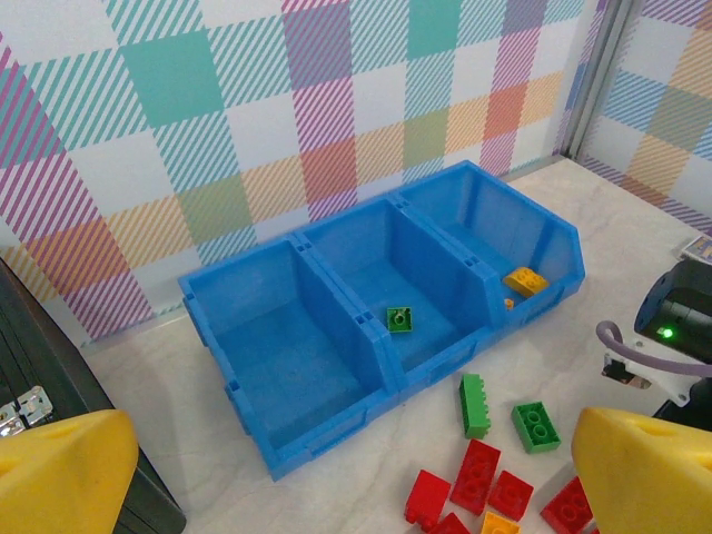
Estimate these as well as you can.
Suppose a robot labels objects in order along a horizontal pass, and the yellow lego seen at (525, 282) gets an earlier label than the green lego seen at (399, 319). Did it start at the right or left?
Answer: right
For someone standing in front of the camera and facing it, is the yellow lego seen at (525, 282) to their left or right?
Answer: left
